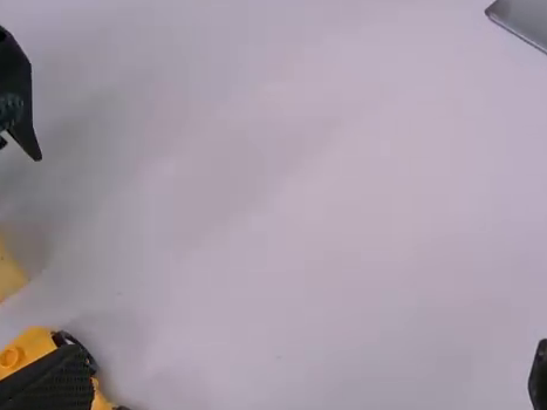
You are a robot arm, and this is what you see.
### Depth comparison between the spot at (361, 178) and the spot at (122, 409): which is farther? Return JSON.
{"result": "spot at (361, 178)"}

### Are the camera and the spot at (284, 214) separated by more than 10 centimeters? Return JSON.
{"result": true}

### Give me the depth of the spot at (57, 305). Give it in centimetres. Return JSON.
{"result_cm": 25.0}

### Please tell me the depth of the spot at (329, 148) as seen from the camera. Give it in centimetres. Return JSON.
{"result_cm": 28.5}

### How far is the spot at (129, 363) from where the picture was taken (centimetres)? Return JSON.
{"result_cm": 23.4}

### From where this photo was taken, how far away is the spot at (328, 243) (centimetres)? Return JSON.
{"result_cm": 25.7}

